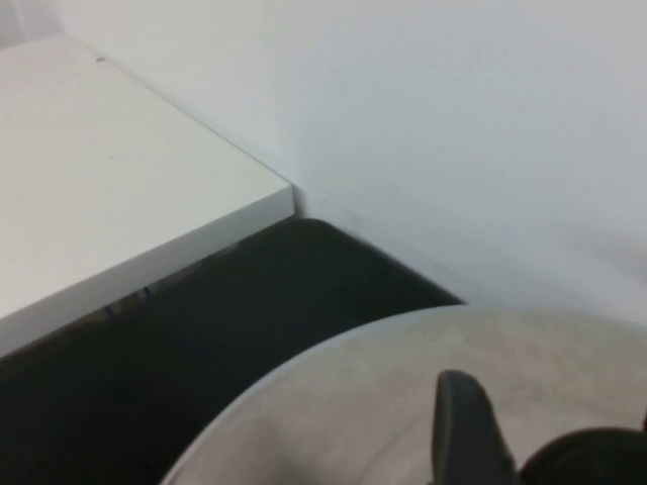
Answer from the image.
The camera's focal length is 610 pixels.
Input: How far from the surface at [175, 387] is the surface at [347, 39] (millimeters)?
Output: Looks like 235 millimeters.
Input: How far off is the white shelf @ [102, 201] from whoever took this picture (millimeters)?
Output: The white shelf @ [102, 201] sits about 515 millimeters away.
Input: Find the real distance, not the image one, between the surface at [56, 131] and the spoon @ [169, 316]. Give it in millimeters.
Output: This image doesn't seem to have a spoon in it.
